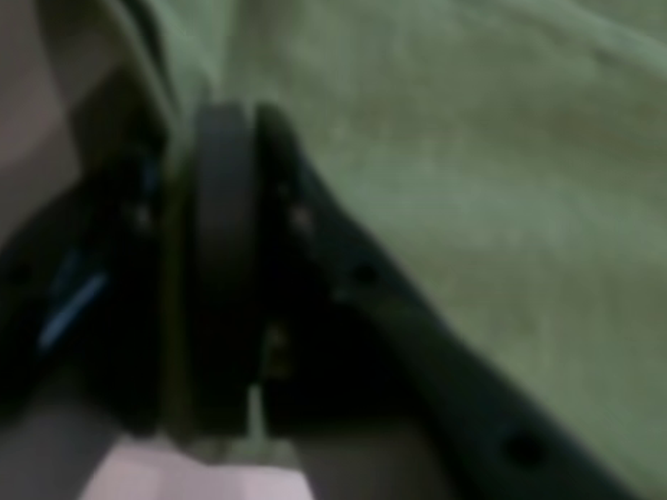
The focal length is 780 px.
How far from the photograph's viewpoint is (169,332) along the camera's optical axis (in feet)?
0.335

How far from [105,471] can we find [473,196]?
0.279ft

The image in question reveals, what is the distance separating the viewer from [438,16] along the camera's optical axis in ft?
0.484

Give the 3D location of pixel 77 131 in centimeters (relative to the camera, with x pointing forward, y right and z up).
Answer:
(12.3, -4.2, 1.9)

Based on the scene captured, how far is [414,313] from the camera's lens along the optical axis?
0.082m

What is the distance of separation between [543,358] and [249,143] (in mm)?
91

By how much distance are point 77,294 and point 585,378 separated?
126 mm

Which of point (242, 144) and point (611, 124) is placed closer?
point (242, 144)

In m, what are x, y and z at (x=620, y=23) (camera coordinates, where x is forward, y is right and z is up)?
(0.174, 0.059, 0.048)

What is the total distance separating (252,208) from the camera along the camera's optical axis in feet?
0.328

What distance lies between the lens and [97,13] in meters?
0.120

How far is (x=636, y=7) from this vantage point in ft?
0.576

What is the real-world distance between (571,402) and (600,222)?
0.038 metres

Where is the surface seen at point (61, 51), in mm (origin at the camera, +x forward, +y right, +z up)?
(120, -44, 32)

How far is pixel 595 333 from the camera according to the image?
0.176m

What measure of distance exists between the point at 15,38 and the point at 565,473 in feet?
0.325

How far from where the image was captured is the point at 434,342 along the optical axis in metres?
0.078

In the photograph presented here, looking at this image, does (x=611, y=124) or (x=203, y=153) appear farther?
(x=611, y=124)

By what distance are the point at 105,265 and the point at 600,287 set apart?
121mm

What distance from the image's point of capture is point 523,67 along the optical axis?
158mm
